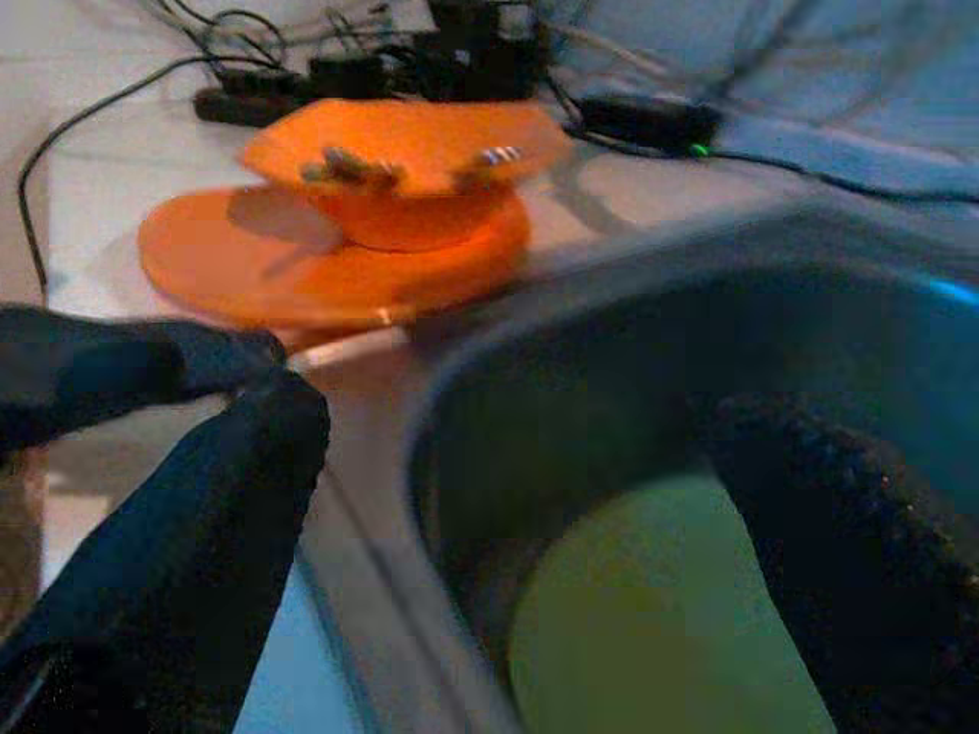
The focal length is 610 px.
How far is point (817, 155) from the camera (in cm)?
49.4
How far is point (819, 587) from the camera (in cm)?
7.5
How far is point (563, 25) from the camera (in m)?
0.712
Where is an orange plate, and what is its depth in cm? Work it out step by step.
Position in the image: (250, 256)
Edge pixels: (140, 254), (520, 263)
Apparent span = sqrt((520 - 140)**2 + (263 - 254)**2) = 380 px
Physical span ~ 22.5 cm
Distance from the camera = focal length * physical span / apparent span = 610 * 22.5 / 380 = 36.1 cm
